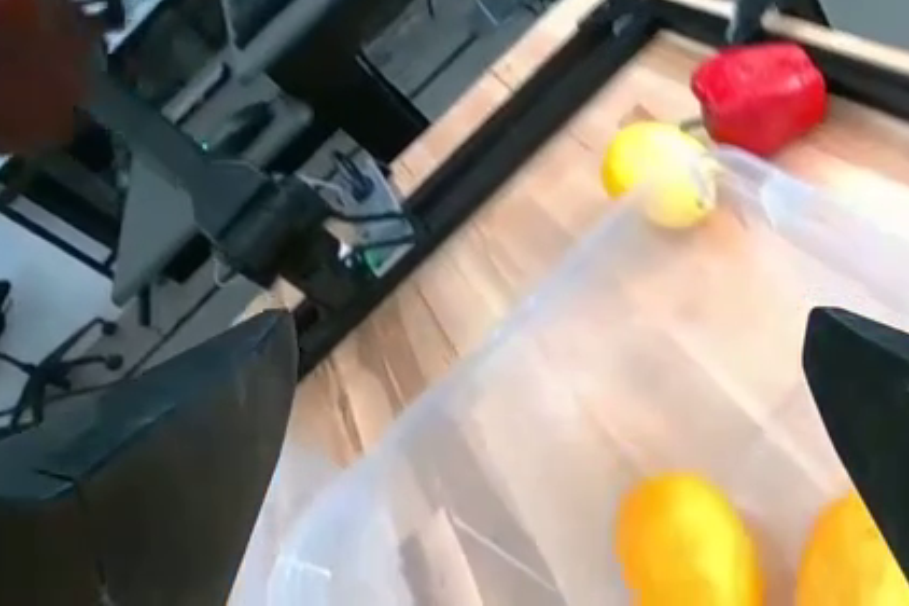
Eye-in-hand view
> If the fruit at (x=686, y=544) were pushed a little toward the left edge of the frame, would it get farther from the centre?
no
> Suppose a cable pulls the fruit at (x=686, y=544) and the lemon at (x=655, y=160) toward the lens at the same speed. Does the fruit at (x=686, y=544) arrive first?
yes
